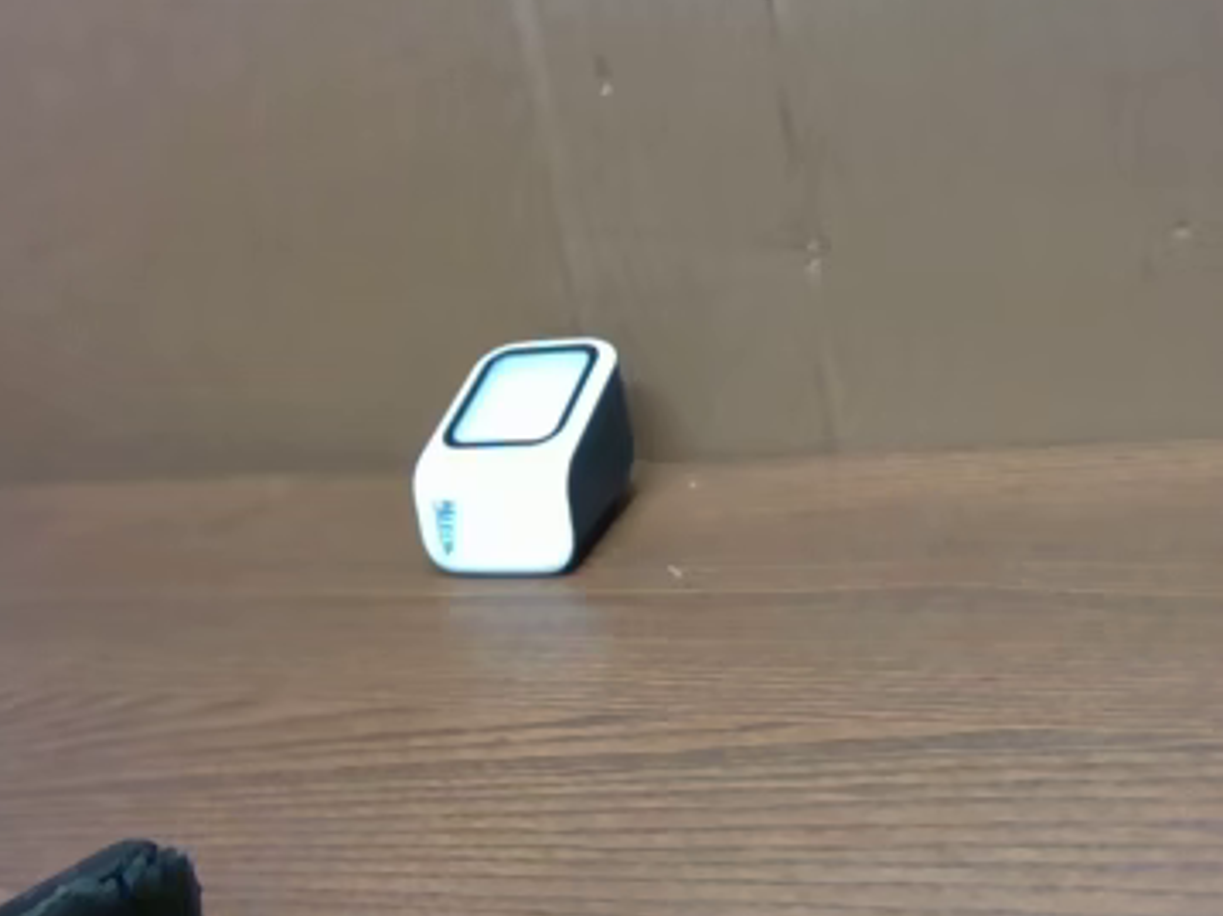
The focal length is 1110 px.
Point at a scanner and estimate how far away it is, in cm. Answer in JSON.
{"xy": [522, 458], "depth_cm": 55.8}
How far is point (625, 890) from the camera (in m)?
0.358
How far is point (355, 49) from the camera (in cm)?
63.2
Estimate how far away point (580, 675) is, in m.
0.479
